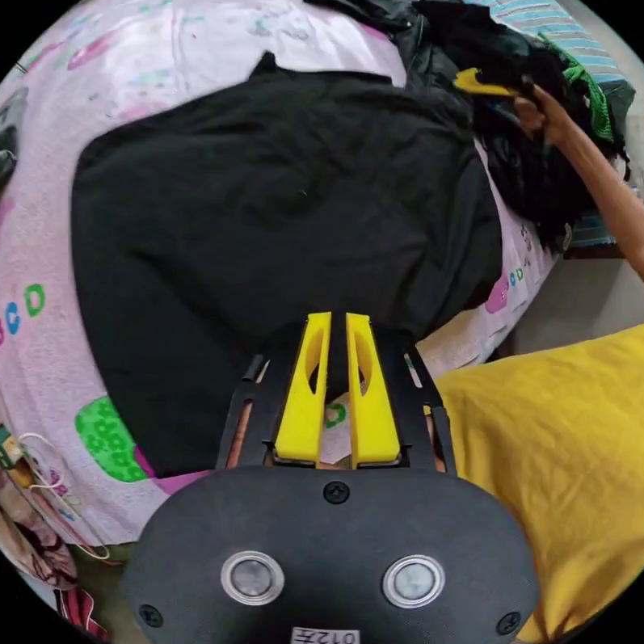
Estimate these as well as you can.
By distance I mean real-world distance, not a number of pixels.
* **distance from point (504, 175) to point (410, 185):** 46 centimeters
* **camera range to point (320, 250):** 23 centimeters
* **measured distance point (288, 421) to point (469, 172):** 45 centimeters
